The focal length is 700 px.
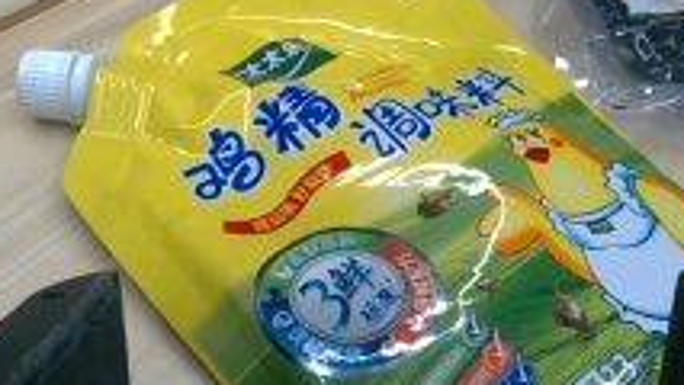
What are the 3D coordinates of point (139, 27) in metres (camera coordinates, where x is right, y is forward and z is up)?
(-0.065, 0.229, 0.052)

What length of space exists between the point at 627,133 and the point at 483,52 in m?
0.057

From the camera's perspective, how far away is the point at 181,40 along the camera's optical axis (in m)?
0.226

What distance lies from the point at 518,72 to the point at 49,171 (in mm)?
144

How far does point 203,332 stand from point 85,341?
82mm

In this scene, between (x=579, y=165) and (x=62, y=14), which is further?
(x=62, y=14)

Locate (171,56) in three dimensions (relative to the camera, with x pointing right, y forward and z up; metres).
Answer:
(-0.052, 0.219, 0.041)

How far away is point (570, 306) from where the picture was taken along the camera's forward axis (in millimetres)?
156

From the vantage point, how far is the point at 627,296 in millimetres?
160

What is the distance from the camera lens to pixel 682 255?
173 mm

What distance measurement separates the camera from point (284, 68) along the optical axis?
0.214m

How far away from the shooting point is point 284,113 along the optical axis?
0.652 feet

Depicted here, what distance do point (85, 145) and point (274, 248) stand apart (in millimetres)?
65

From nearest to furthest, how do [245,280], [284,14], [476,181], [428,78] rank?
1. [245,280]
2. [476,181]
3. [428,78]
4. [284,14]

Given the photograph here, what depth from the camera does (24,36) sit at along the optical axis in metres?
0.238

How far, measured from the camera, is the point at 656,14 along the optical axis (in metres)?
0.267

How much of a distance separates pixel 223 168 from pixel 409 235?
54mm

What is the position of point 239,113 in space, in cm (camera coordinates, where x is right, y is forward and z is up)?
(-2.9, 20.0, 2.2)

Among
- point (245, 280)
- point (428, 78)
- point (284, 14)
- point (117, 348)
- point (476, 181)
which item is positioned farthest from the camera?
point (284, 14)

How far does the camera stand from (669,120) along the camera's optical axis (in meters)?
0.247

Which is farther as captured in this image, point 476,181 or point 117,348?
point 476,181

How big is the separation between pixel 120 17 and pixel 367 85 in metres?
0.101

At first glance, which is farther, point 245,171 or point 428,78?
point 428,78
